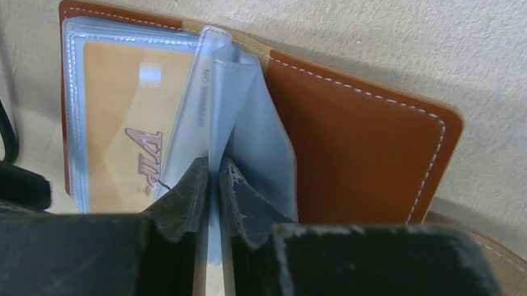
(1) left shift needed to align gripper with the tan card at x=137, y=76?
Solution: Yes
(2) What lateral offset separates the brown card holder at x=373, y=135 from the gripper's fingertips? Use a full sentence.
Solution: The lateral shift required before the jaws line up with the brown card holder at x=373, y=135 is 5.3 cm to the right.
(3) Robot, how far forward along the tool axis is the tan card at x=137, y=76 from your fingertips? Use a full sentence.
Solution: The gripper's remaining advance to be level with the tan card at x=137, y=76 is 2.2 cm.
